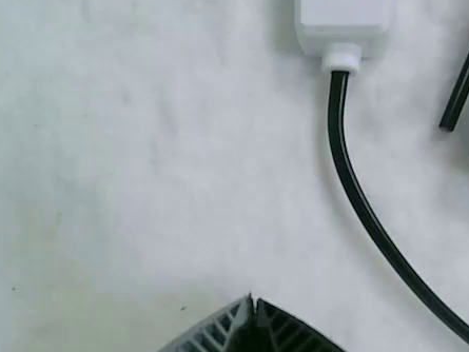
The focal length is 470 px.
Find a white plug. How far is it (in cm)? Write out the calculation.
Position in the image: (343, 8)
Opposite edges: (295, 22), (389, 22)
Size in pixels = 389 - 295 = 94 px
Physical size ~ 2.7 cm
Distance from the camera = focal length * physical size / size in pixels = 470 * 2.7 / 94 = 13.5 cm
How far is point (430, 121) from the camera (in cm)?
14.4
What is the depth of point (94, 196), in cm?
15.9
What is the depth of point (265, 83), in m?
0.155
